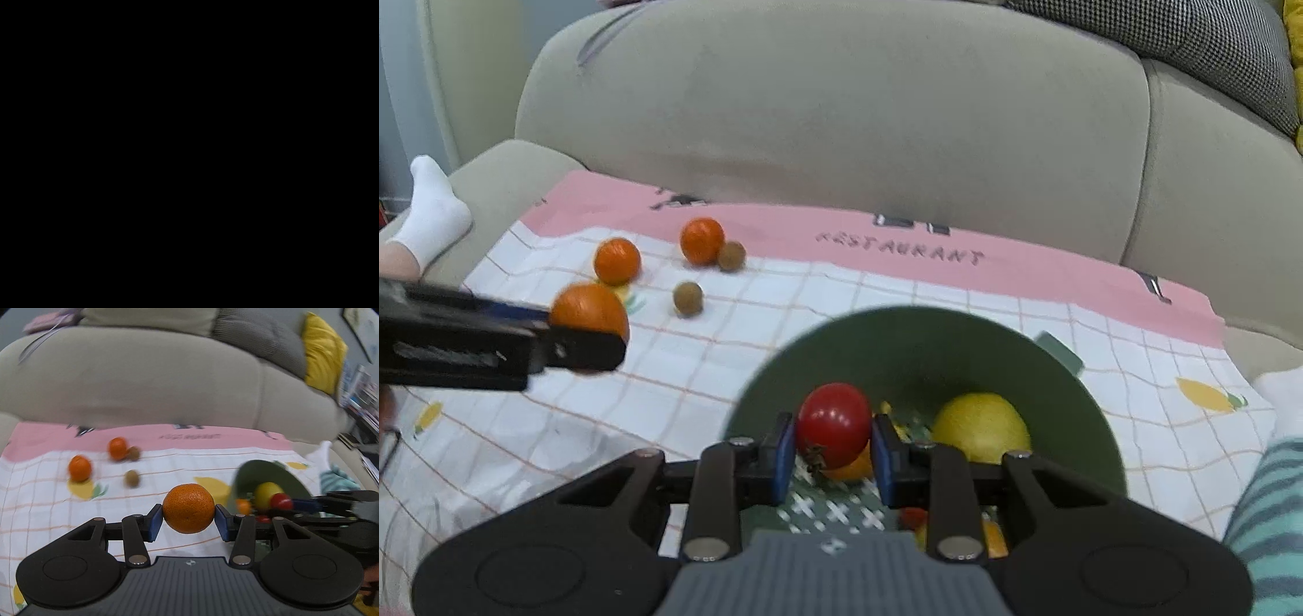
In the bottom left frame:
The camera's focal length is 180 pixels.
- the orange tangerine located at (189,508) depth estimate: 5 inches
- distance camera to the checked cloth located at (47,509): 8 inches
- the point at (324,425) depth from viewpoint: 30 inches
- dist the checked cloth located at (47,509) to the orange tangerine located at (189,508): 10 inches
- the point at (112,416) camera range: 17 inches
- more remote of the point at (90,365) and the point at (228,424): the point at (228,424)
